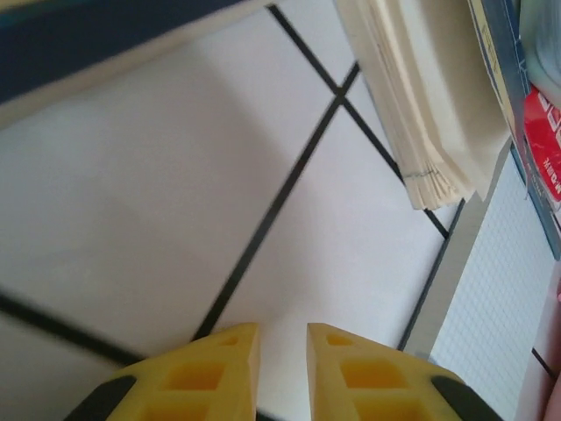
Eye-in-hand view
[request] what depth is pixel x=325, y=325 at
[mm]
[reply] 88
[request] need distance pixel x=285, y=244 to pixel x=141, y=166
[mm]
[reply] 46
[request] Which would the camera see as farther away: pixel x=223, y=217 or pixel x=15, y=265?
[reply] pixel x=223, y=217
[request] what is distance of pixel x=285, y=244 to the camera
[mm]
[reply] 104
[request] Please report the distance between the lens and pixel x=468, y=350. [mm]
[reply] 150
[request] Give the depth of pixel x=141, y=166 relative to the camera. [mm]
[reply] 79
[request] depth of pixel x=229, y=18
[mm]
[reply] 93
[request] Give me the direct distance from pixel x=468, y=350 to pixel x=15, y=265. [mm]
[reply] 166
